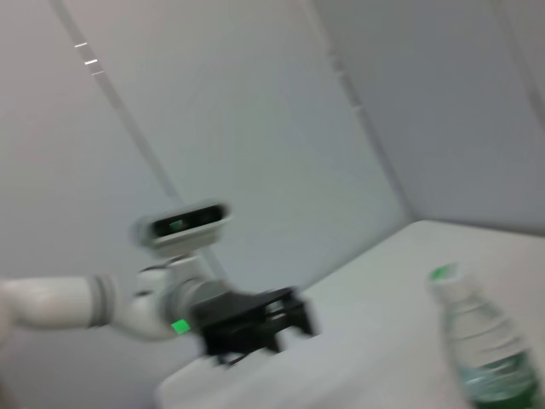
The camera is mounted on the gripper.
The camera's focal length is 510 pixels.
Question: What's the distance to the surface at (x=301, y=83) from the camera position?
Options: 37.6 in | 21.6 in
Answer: 37.6 in

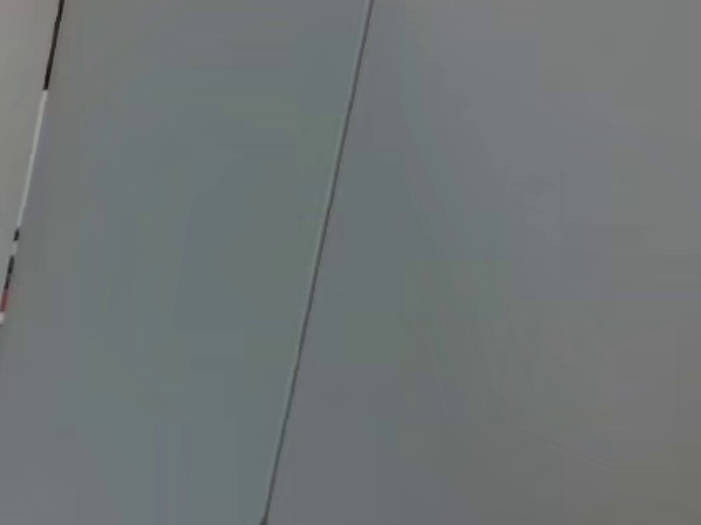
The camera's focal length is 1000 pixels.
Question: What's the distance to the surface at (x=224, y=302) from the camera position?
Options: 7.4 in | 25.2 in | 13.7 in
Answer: 25.2 in

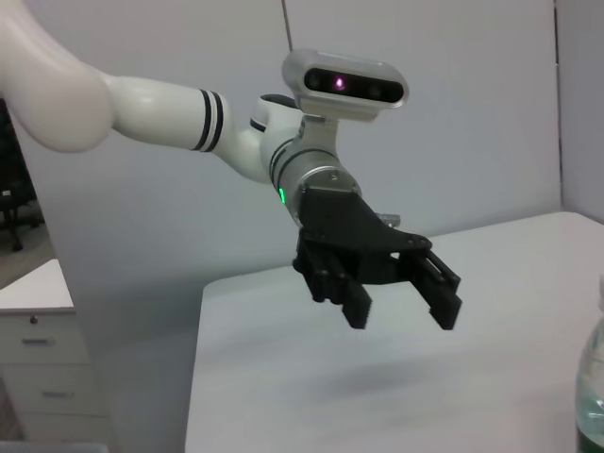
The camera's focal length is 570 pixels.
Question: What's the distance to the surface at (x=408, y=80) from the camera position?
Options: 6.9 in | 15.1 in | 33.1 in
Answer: 33.1 in

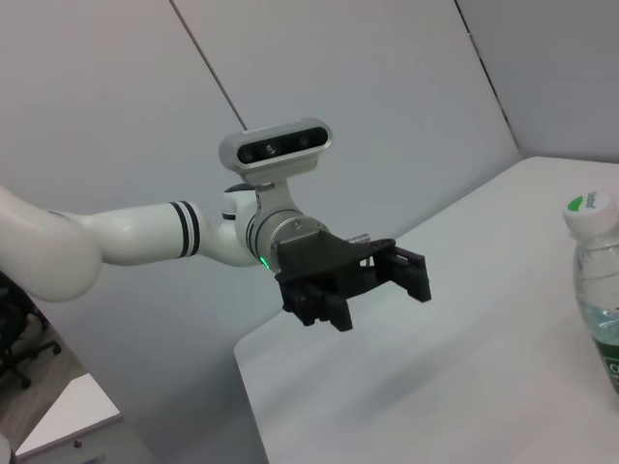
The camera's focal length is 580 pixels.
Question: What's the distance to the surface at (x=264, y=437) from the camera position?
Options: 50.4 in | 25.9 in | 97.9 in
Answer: 25.9 in

